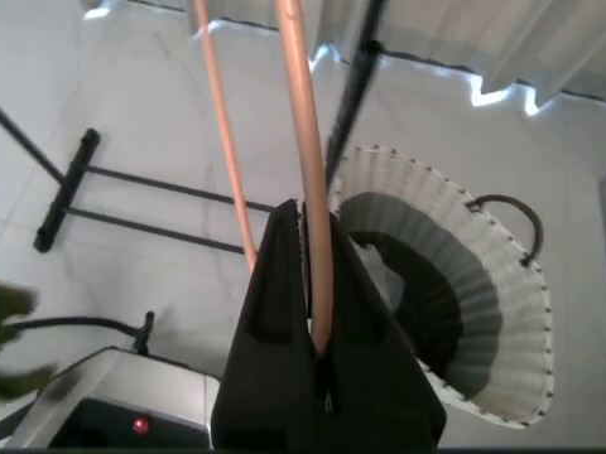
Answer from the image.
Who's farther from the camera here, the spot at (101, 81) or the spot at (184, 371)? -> The spot at (101, 81).
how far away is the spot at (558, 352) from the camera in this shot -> ~45.7 inches.
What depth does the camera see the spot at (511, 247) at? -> ~30.4 inches.
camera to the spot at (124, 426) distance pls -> ~29.5 inches.
